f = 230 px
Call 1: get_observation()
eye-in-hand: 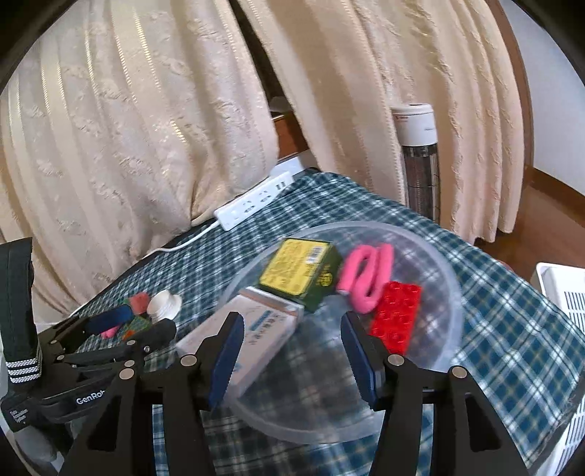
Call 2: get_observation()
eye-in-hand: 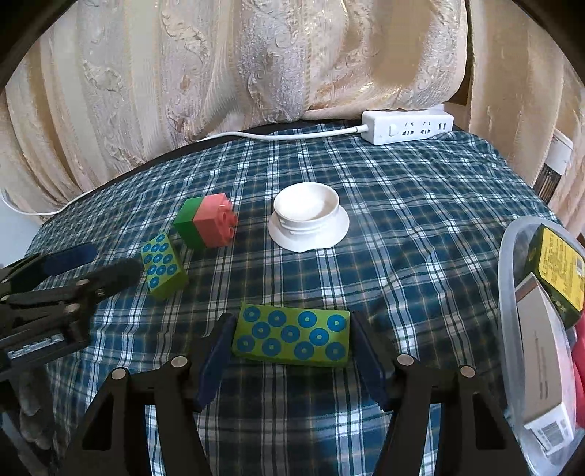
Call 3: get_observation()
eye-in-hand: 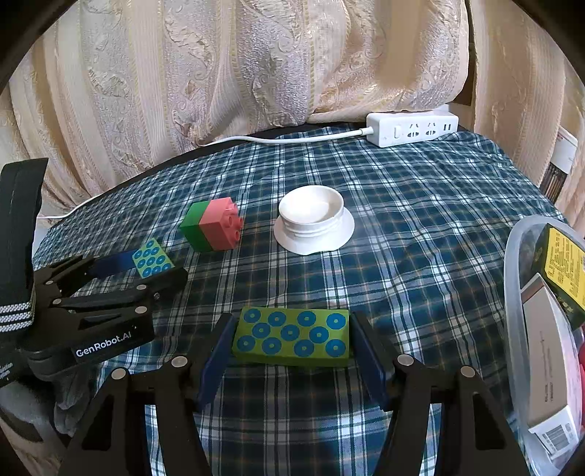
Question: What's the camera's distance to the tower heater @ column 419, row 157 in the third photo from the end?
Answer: Somewhere near 46.0 cm.

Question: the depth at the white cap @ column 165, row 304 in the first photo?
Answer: Estimated at 29.0 cm.

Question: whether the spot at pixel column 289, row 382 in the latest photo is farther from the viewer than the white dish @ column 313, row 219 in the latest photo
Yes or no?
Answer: no

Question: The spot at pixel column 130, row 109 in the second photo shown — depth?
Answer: About 25.9 cm from the camera.

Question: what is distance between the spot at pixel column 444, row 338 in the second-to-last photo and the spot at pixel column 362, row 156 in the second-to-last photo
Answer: Straight line: 21.8 cm.

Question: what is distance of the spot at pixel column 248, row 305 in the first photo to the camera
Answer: The spot at pixel column 248, row 305 in the first photo sits about 20.0 cm away.

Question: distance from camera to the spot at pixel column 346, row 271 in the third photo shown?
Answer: Somewhere near 14.8 cm.

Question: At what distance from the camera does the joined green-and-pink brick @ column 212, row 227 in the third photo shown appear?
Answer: That's 16.1 cm.

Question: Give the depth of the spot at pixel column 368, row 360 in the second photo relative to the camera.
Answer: The camera is 8.3 cm from the spot at pixel column 368, row 360 in the second photo.

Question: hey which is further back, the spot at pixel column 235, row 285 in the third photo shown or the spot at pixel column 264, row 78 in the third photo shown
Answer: The spot at pixel column 264, row 78 in the third photo shown is farther.

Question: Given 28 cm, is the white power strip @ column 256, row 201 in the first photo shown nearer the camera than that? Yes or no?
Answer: no

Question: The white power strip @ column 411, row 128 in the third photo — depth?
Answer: It's about 24.8 cm away.

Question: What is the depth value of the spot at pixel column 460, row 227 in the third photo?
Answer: 15.3 cm or so.

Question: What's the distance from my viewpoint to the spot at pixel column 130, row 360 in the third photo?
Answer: Around 12.4 cm.

